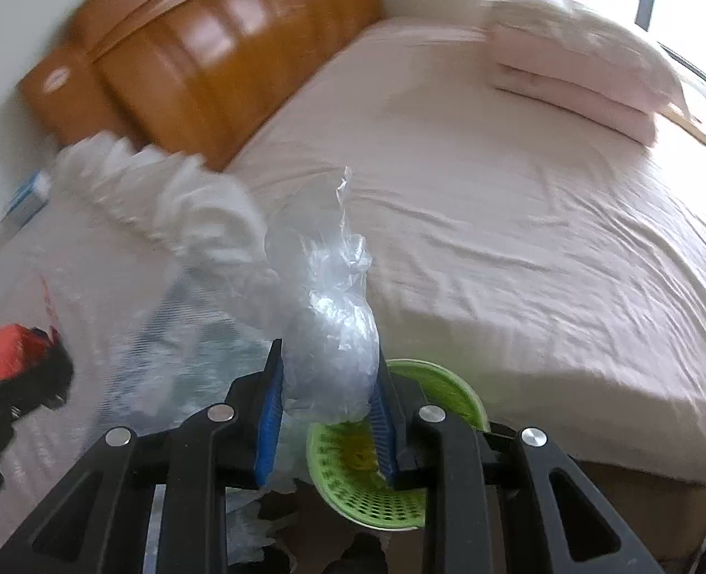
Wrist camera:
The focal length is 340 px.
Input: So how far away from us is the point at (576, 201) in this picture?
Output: 0.679 m or so.
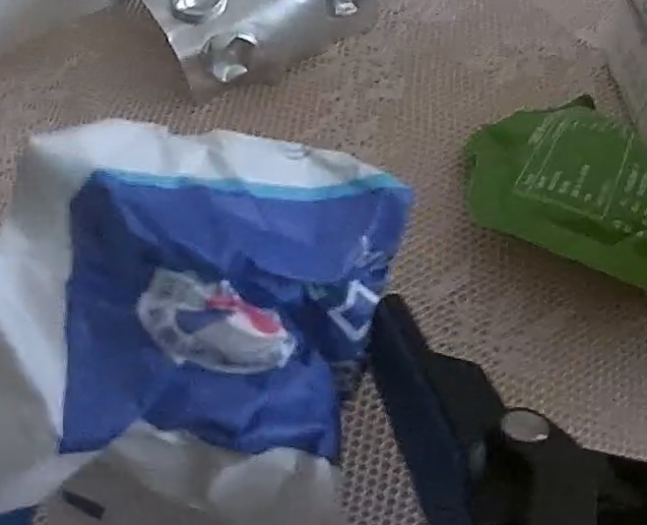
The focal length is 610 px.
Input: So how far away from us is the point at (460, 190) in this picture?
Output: 0.166 m or so.
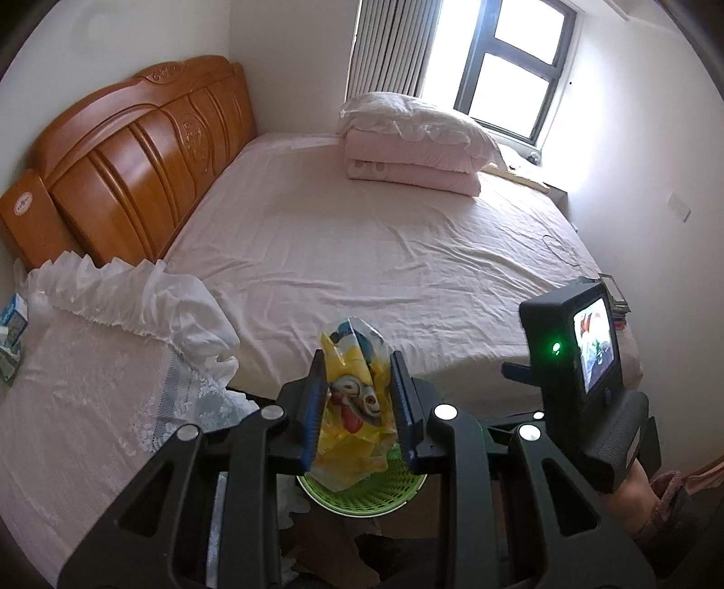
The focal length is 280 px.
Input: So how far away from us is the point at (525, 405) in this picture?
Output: 0.745 m or so.
